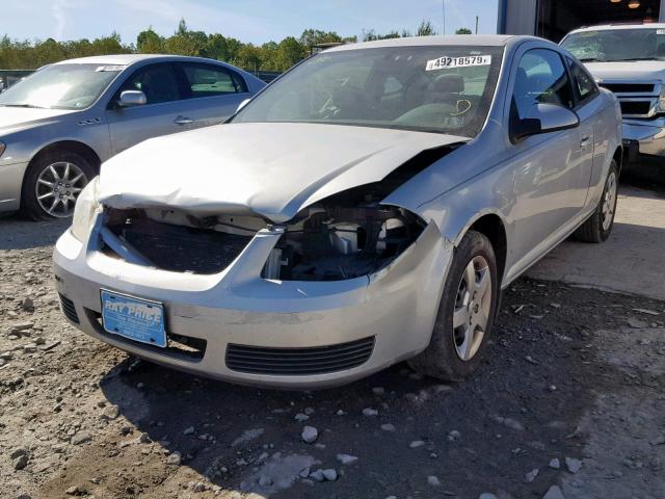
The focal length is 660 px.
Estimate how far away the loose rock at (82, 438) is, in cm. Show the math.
Opposite edges: (70, 442), (92, 435)
Physical span ≈ 9.1 cm
Span in the image = √((92 - 70)² + (442 - 435)²) = 23 px
Depth = focal length × physical span / span in the image = 660 × 9.1 / 23 = 261.1 cm
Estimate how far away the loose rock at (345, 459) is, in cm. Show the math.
Opposite edges: (336, 457), (357, 459)
Physical span ≈ 8.0 cm
Span in the image = √((357 - 336)² + (459 - 457)²) = 21 px
Depth = focal length × physical span / span in the image = 660 × 8.0 / 21 = 251.4 cm
